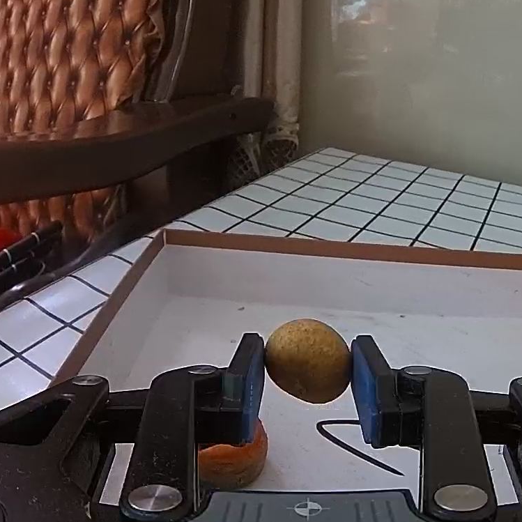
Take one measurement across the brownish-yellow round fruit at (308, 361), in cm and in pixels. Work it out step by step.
True size ~ 2.2 cm
Edges: (292, 394), (327, 324)
Size in the image = sqrt((327 - 292)**2 + (394 - 324)**2) = 78 px
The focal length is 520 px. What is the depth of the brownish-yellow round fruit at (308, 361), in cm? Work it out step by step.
Distance = focal length * true size / size in the image = 520 * 2.2 / 78 = 14.7 cm
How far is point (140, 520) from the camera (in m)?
0.056
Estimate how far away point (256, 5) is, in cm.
65.9
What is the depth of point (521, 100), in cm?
59.8
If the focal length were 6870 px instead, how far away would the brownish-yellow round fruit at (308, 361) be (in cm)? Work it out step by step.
Distance = focal length * true size / size in the image = 6870 * 2.2 / 78 = 193.8 cm
